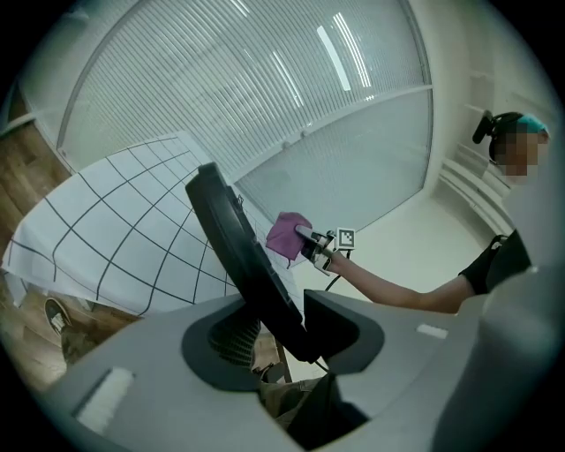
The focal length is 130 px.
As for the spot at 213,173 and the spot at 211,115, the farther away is the spot at 211,115.
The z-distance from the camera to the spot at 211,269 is 10.2 in.
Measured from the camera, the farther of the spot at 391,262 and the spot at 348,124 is the spot at 391,262.
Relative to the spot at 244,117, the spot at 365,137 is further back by 6.2 in.
